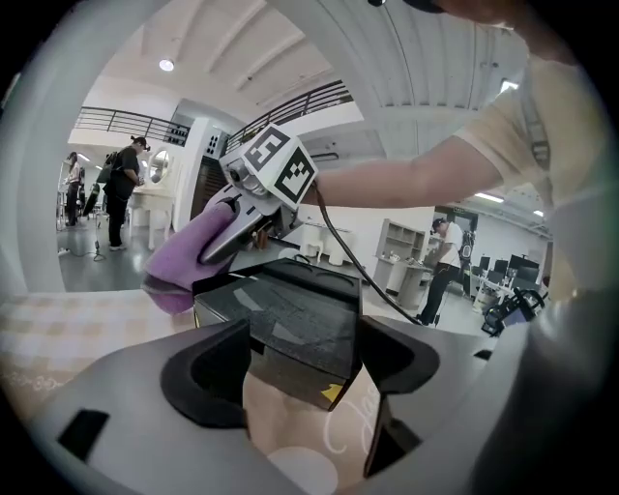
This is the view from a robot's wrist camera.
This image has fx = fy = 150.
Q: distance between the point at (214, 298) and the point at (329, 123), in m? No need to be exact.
2.73 meters
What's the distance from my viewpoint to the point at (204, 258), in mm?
155 millimeters
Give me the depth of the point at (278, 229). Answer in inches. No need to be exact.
8 inches
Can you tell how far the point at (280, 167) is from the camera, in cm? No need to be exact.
13 centimeters
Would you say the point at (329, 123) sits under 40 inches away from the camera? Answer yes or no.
no
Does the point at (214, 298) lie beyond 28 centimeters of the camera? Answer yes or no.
no
